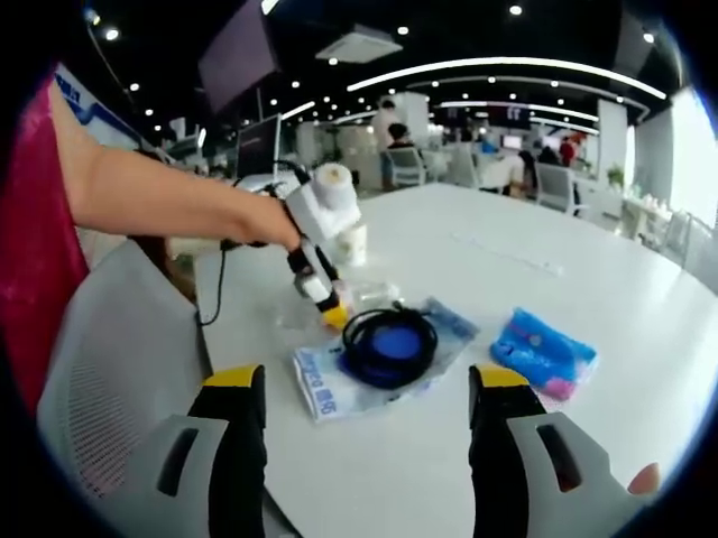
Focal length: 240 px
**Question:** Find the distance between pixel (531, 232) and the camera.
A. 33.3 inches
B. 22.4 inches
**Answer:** B

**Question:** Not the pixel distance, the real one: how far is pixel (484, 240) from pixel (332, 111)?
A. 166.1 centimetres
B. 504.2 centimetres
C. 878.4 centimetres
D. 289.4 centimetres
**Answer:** B

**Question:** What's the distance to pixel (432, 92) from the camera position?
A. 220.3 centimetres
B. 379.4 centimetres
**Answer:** B

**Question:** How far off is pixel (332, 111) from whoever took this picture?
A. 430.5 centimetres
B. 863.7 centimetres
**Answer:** A

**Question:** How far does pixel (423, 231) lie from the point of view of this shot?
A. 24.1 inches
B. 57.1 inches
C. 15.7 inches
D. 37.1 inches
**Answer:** A

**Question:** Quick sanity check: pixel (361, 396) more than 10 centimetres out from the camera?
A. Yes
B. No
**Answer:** A

